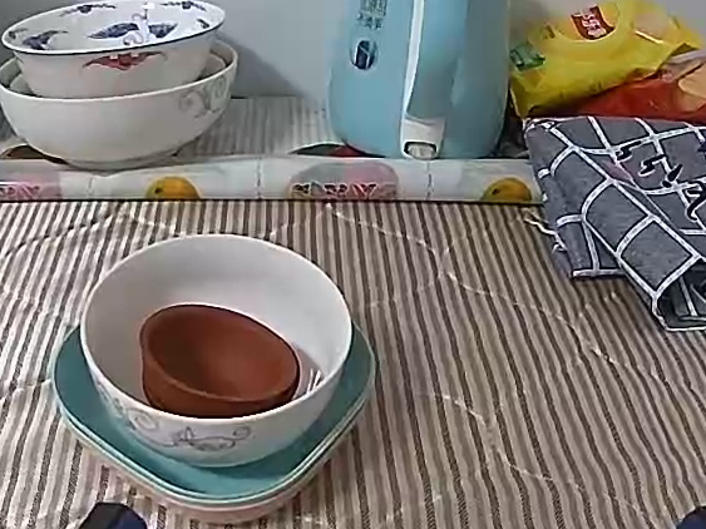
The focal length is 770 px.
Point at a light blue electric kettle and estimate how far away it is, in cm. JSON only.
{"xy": [425, 34], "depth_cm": 48.5}
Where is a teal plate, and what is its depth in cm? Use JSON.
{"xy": [267, 476], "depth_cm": 32.7}
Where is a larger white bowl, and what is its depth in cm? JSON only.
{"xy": [118, 115], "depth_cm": 48.9}
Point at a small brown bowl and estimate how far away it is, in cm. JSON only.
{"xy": [218, 362], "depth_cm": 34.6}
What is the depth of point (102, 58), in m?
0.478
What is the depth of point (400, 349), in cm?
44.6
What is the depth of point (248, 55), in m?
0.677
